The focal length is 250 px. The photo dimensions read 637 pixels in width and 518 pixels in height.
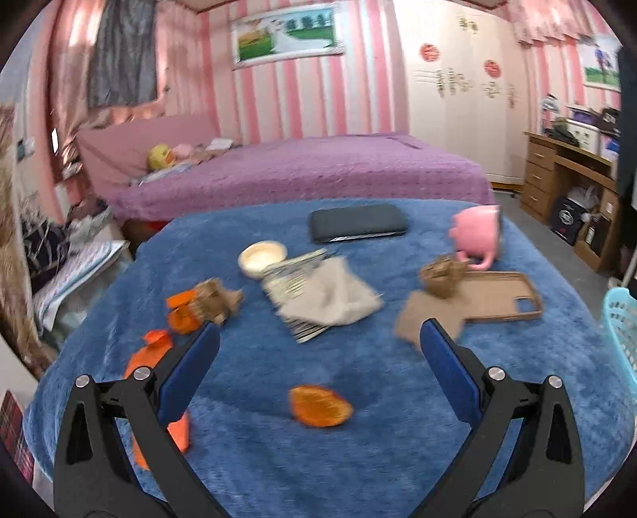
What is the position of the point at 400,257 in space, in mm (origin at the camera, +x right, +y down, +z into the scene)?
(111, 5, 320)

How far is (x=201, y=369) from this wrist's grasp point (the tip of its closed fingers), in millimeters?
67

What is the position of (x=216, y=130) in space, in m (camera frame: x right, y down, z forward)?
(-1.295, -1.568, 2.660)

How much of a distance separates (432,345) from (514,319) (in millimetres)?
191

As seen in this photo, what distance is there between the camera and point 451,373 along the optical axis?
73mm

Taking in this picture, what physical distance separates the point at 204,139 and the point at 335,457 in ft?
9.760

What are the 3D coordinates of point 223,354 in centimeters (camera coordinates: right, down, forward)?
(-9.0, 9.6, 20.8)

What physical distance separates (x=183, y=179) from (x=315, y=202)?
3.532ft

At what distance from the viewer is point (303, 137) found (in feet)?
8.804

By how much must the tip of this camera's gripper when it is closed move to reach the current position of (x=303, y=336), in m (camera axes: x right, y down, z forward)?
(-0.014, 0.042, 0.087)

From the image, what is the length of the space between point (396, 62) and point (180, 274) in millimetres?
2784

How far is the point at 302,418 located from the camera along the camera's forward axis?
0.142 m

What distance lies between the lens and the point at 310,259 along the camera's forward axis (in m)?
0.322

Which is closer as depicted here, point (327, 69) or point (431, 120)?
point (431, 120)

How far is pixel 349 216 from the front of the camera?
39.6 cm

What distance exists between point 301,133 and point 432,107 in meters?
1.523

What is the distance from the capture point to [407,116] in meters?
2.001

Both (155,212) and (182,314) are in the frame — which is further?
(155,212)

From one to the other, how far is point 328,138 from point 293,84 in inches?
40.59

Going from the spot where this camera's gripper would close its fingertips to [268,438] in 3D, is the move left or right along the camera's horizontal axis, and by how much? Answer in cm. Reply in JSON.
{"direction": "left", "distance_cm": 3.4}

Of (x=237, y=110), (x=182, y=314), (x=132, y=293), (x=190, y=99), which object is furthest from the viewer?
(x=237, y=110)

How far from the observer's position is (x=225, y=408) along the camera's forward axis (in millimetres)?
150

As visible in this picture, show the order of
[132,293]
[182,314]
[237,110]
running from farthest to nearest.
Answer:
[237,110], [132,293], [182,314]

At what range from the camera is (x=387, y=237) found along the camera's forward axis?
1.200 ft

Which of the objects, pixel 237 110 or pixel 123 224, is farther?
pixel 237 110

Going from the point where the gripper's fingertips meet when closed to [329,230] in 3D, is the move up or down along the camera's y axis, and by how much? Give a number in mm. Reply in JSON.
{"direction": "up", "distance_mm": 70}

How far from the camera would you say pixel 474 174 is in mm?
887
